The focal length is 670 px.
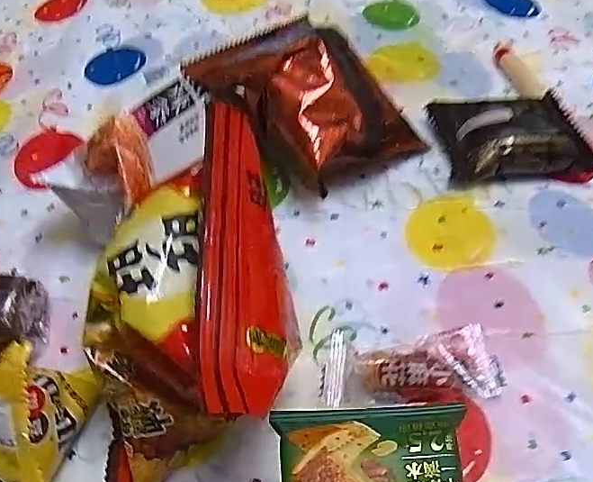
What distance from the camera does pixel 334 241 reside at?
28.9cm

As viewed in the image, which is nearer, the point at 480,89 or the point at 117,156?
the point at 117,156

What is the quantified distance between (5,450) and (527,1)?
449 mm

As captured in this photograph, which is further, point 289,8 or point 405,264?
point 289,8

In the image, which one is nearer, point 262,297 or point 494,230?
point 262,297

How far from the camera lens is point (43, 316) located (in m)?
0.258

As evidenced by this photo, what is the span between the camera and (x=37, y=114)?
1.186 ft

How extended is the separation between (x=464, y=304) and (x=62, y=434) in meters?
0.162

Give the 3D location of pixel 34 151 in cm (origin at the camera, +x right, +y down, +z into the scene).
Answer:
(-13.8, -5.2, 33.9)

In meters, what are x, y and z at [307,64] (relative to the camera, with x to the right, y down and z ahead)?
(0.003, -0.080, 0.296)

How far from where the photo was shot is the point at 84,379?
233mm

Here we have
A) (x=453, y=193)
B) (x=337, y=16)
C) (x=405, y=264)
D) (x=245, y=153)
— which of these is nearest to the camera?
(x=245, y=153)

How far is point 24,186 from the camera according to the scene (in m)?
0.319

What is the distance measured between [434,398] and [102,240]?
0.498 feet

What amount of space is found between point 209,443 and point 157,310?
0.062 meters

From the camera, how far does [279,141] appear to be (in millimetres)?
301

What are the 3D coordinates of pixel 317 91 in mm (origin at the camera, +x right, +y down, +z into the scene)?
(8, -66, 294)

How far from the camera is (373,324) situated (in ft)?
0.848

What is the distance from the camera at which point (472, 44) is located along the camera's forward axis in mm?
411

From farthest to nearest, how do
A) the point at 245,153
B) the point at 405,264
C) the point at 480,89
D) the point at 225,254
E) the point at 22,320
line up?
1. the point at 480,89
2. the point at 405,264
3. the point at 22,320
4. the point at 245,153
5. the point at 225,254

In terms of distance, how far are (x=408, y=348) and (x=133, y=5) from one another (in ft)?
1.097

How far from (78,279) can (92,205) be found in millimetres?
33

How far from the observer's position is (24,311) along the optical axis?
0.246 m
